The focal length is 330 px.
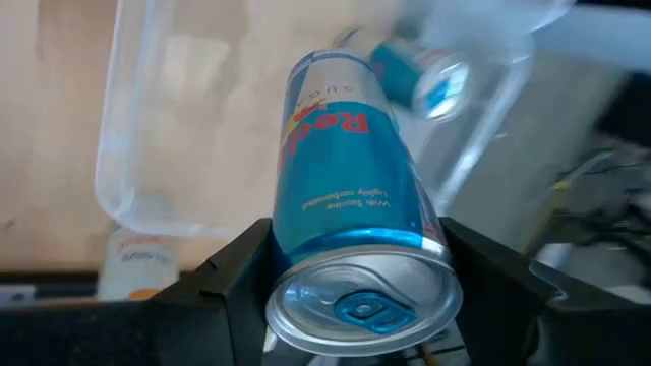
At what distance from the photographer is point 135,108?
0.297 meters

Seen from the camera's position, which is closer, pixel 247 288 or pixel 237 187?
pixel 247 288

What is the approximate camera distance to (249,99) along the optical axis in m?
0.331

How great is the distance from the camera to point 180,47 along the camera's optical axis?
283mm

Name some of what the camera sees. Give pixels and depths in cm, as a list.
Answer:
- blue aluminium soda can (351, 218): 8.5 cm

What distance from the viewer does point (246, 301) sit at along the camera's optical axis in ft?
0.253

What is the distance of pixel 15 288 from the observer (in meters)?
0.330

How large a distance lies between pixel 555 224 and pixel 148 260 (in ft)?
10.508

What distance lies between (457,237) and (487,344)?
0.092 ft

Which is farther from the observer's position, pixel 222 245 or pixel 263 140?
pixel 222 245

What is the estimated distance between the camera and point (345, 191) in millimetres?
92

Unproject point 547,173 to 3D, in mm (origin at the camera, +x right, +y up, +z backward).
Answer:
(1565, 76, -2258)

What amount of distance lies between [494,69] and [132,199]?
37.5cm

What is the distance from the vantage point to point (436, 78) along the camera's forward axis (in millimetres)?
239

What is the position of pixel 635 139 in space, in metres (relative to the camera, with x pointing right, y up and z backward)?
(1.957, 0.277, -2.036)

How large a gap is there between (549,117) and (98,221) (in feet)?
7.595

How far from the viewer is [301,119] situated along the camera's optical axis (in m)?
0.129

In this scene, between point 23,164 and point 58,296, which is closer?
point 23,164
